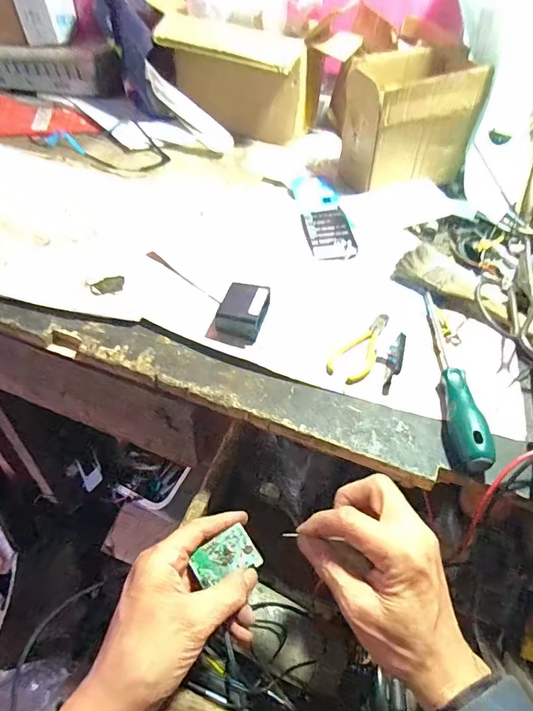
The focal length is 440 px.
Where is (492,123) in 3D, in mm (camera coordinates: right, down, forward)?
(367, -375, 713)

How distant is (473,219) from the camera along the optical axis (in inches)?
22.85

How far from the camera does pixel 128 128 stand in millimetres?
674

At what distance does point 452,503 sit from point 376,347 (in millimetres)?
172

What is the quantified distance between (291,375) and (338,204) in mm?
293

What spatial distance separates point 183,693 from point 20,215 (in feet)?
1.727

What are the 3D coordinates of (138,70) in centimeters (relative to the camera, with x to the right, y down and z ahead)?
(-19.0, -42.5, 65.6)

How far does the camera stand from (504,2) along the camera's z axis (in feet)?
2.096

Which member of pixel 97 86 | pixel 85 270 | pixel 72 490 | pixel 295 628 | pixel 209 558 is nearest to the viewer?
pixel 209 558

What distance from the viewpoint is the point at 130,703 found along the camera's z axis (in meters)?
0.265

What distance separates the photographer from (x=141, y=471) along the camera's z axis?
0.857m

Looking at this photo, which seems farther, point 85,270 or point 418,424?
point 85,270

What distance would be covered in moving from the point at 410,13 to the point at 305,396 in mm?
662

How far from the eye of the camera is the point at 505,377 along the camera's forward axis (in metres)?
0.410

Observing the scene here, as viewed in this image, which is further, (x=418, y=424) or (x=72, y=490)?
(x=72, y=490)

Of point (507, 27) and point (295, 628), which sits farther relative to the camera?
point (507, 27)

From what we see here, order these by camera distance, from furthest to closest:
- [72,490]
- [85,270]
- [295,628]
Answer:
1. [72,490]
2. [85,270]
3. [295,628]

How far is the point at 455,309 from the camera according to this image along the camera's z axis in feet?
1.555

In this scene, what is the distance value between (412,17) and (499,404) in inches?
25.05

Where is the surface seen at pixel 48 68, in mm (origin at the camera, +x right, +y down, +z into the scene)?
(-379, -498, 762)

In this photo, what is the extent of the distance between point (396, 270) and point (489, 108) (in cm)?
42.8

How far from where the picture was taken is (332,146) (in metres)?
0.681

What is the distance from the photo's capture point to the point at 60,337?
1.391 feet
